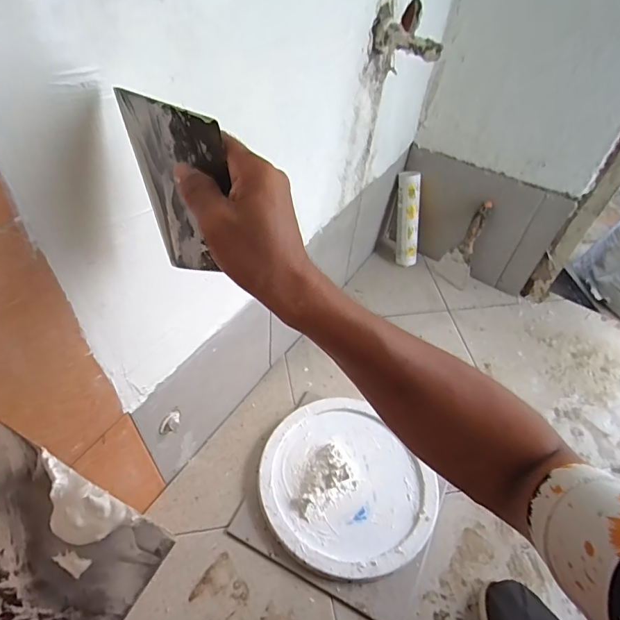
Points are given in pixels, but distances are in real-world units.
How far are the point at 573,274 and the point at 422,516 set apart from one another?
0.93m

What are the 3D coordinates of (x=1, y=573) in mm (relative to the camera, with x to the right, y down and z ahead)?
(-167, 143, 226)

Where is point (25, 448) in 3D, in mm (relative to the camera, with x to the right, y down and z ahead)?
(-169, 82, 250)

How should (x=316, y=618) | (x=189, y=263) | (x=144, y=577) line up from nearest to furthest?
(x=144, y=577) → (x=189, y=263) → (x=316, y=618)

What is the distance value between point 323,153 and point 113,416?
0.48 meters

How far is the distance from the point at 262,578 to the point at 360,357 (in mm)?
524

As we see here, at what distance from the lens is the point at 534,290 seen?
3.661 ft

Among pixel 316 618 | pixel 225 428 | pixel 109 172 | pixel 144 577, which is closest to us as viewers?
pixel 144 577

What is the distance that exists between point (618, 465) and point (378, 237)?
71.9 cm

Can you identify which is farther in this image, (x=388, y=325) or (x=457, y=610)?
(x=457, y=610)

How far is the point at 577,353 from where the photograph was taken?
1036mm

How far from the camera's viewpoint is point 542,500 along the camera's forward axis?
29.0 centimetres

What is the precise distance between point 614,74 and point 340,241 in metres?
0.53

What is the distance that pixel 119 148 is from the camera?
1.132 ft

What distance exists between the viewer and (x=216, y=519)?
706mm

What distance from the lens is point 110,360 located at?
459 mm

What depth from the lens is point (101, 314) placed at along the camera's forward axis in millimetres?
414

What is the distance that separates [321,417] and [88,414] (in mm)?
454

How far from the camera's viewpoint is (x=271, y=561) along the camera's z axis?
2.210ft

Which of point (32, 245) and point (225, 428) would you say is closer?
point (32, 245)

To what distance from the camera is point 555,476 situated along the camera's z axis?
29.5 cm

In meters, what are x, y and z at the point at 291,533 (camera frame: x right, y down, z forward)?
(-0.029, 0.354, 0.680)
